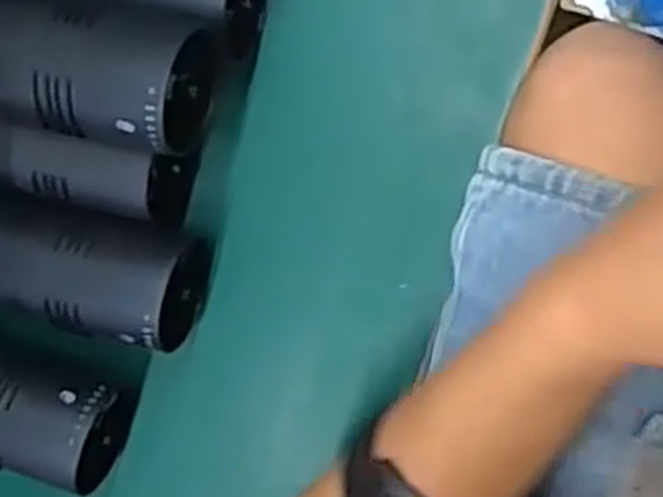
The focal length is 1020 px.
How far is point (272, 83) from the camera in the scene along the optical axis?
0.490m

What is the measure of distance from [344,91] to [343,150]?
0.029 m

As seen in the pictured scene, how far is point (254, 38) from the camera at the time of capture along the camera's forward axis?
0.482 meters

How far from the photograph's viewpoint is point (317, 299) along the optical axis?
51.7 cm

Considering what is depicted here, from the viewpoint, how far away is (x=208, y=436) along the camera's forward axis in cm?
52.6

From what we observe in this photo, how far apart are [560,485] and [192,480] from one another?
0.207 m

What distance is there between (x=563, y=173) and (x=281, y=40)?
168 mm

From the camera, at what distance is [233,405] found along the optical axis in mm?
525

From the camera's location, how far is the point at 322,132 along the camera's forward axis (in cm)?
49.9

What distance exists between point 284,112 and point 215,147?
0.037 metres

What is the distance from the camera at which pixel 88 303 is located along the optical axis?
0.475 meters

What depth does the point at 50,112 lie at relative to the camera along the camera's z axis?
41.1 centimetres

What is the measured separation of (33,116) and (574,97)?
212 millimetres

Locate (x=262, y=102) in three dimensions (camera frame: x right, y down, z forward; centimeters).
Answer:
(-3.2, -7.1, 49.3)

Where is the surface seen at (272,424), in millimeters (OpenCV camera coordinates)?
(-28, 87, 524)

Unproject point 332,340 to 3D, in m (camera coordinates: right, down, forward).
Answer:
(0.002, 0.045, 0.518)

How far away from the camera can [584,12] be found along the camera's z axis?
1.500 feet
